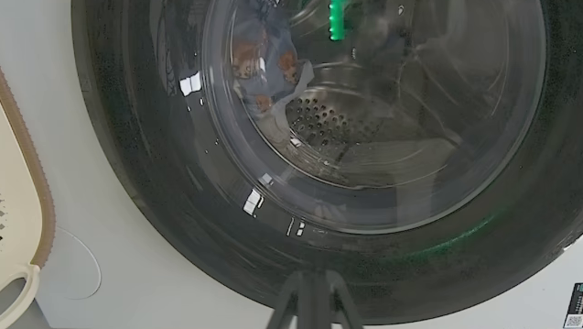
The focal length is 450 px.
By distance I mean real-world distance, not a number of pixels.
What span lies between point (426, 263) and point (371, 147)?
135 mm

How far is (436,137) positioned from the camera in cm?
43.4

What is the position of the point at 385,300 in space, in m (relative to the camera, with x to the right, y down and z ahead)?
(0.091, 0.132, 0.421)

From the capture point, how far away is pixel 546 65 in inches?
14.19

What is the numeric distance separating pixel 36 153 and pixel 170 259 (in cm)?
17.1

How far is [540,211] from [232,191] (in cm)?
27.9

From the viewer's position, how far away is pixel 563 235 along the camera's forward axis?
365 mm

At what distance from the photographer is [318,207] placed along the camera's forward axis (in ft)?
1.52

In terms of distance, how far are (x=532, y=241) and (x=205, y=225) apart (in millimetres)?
298

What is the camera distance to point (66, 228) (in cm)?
51.5

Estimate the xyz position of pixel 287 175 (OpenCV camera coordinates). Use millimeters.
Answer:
(-4, 13, 479)

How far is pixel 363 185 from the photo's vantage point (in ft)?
1.52

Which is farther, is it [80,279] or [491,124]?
[80,279]

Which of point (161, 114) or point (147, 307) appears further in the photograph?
point (147, 307)

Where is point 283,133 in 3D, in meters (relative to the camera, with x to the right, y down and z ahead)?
(-0.009, -0.033, 0.496)

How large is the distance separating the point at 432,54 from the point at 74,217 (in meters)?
0.41

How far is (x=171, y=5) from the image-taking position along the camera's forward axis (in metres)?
0.37

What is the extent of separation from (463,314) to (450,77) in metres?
0.25

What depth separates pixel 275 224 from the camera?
44.2 centimetres

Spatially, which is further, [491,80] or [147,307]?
[147,307]

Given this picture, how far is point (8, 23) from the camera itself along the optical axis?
42.5cm
